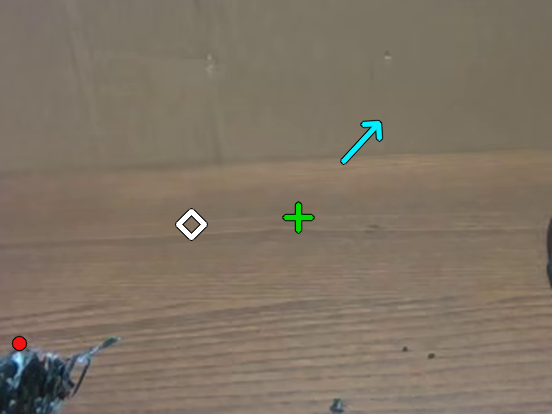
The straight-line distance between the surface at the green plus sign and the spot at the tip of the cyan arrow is 0.161 meters.
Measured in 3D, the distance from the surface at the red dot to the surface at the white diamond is 0.177 meters.
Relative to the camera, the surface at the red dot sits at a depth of 0.422 meters.
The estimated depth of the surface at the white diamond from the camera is 0.544 meters.
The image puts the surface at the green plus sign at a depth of 0.530 meters.
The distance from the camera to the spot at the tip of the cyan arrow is 0.615 meters.
